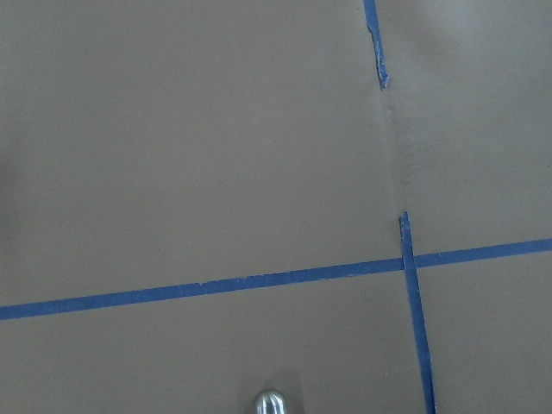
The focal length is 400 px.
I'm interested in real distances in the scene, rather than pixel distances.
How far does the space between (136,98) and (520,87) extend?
0.327 m

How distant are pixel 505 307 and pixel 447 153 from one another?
0.438ft

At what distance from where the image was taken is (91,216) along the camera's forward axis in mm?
314

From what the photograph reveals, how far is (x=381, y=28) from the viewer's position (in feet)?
1.137

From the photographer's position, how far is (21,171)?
1.034ft

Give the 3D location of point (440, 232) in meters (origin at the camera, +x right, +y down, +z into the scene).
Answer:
(0.133, 0.019, 0.327)

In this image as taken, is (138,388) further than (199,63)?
No

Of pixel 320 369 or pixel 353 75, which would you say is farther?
pixel 353 75

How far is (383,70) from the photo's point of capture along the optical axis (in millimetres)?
342

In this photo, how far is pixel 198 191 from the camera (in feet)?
1.052

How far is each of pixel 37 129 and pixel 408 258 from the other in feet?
1.032

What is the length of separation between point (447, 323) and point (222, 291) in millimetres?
179

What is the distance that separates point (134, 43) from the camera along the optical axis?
333mm

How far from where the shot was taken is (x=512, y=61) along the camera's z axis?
349 mm

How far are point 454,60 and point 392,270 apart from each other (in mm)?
189

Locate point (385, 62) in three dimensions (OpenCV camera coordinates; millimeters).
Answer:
(94, -126, 343)

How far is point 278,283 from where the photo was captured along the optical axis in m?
0.315

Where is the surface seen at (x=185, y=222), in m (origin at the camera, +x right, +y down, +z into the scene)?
(-0.072, 0.011, 0.317)

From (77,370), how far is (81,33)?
0.883 ft

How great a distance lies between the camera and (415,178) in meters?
0.332

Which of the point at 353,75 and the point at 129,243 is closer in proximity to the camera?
the point at 129,243
